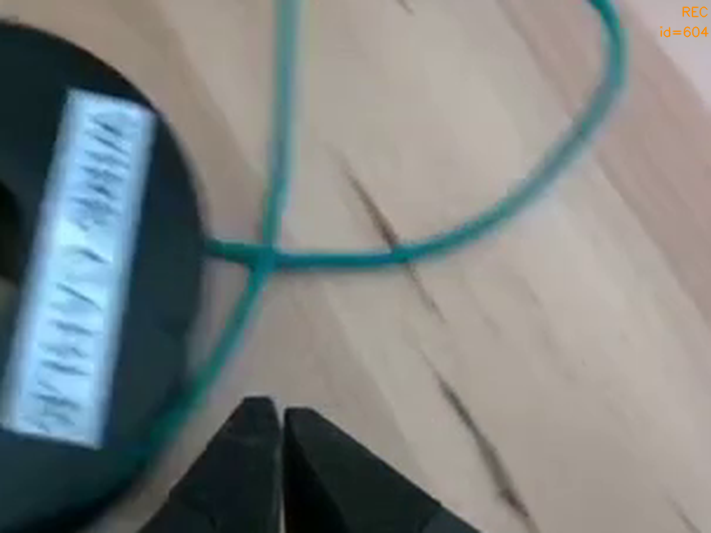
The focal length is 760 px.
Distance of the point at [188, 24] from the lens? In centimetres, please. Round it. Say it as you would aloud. fourteen centimetres
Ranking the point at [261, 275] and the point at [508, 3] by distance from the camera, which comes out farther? the point at [508, 3]
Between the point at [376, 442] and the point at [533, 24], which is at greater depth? the point at [533, 24]
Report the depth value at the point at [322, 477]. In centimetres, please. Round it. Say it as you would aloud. eight centimetres
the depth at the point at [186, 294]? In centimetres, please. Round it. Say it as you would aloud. nine centimetres
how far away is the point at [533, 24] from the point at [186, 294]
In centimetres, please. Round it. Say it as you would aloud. ten centimetres
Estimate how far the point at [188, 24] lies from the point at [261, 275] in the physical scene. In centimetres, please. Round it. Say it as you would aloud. five centimetres
